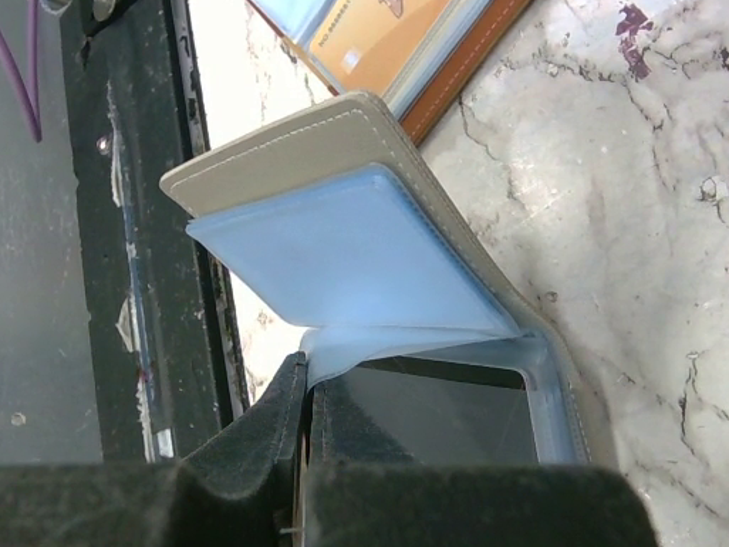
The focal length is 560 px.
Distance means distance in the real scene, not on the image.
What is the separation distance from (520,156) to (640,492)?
0.118 m

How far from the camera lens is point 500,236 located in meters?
0.207

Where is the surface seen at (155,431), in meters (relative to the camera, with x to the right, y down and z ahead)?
(-0.126, 0.095, 0.327)

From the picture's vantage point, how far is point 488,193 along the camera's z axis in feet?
0.691

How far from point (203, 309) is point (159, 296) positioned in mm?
43

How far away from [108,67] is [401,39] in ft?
0.843

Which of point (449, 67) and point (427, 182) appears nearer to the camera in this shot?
point (427, 182)

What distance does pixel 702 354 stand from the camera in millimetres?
166

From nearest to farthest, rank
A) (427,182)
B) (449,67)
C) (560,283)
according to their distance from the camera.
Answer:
(427,182) < (560,283) < (449,67)

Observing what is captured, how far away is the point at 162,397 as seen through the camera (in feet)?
1.071

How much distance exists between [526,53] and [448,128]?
3.8 centimetres

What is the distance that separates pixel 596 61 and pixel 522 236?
6.2 centimetres

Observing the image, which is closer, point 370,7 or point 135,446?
point 370,7

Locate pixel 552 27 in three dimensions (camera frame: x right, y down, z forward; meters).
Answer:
(0.066, -0.086, 0.200)

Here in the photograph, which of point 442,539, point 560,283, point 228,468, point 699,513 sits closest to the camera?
point 442,539

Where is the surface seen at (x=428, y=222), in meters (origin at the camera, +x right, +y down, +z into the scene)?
(0.014, -0.012, 0.128)

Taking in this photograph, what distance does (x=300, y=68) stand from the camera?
274mm

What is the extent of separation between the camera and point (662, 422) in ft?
0.560

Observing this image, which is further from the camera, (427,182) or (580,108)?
(580,108)

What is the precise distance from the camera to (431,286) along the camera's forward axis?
0.142 m

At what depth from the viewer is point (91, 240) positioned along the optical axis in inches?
15.14

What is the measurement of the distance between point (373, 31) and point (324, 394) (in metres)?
0.174

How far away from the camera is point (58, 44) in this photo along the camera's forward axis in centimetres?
43.5
